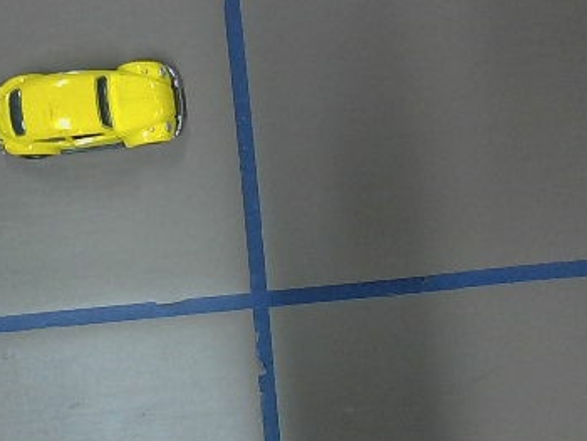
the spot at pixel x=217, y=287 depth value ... 47.5 cm
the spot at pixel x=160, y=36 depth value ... 47.3 cm
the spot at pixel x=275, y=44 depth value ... 47.7 cm
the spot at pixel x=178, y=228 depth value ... 47.4 cm
